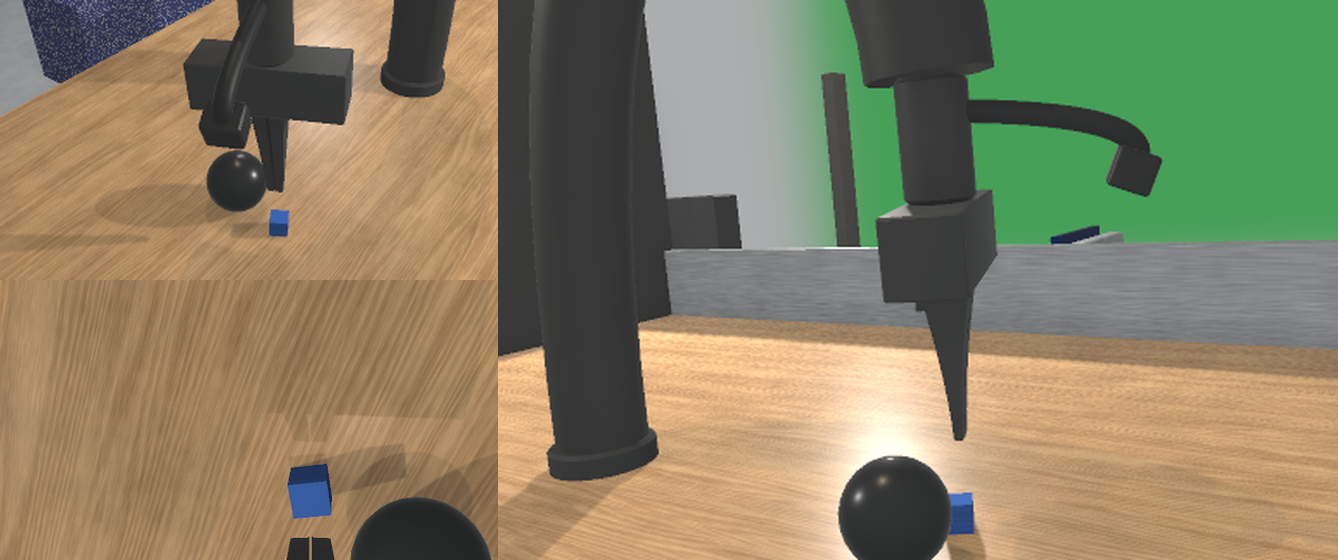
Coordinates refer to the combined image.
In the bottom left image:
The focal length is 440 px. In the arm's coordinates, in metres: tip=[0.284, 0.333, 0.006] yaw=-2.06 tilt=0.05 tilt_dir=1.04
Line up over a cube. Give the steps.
Cube: pixel (310, 492)
Spot straight below the gripper: (315, 490)
Error right in the image ≈ -0.002 m
Error up in the image ≈ -0.001 m
Image right, in the arm's axes = (cos(yaw), sin(yaw)) = (cos(-2.06), sin(-2.06)) = (-0.470, -0.883)
Image up, in the arm's axes = (-sin(yaw), cos(yaw)) = (0.883, -0.470)
Move = error right × image right + error up × image up = -0.002 × (-0.470, -0.883) + (-0.001) × (0.883, -0.470) = (0.000, 0.002) m
Goal = tip + move = (0.284, 0.333) + (0.000, 0.002) = (0.284, 0.335) m
Length of the move = √(0.000² + 0.002²) = 0.002 m
Lined up before moving (within 0.02 m)? 0.002 < 0.02, so yes
